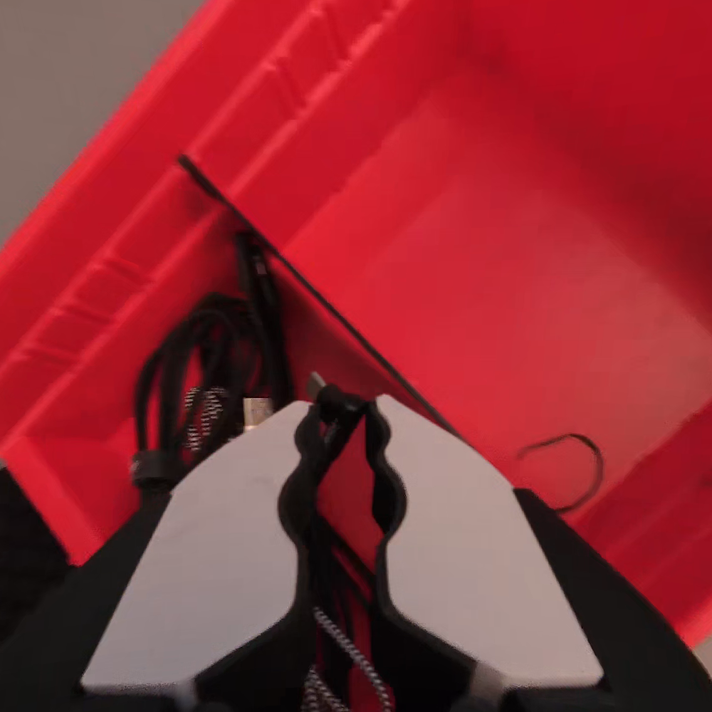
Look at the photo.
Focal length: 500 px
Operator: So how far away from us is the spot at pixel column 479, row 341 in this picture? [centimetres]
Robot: 22.8
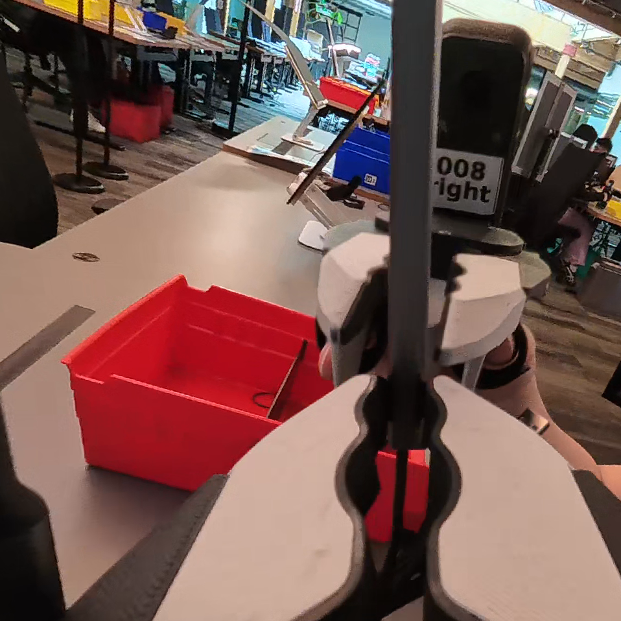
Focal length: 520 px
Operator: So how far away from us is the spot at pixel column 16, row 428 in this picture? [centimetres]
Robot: 48.6
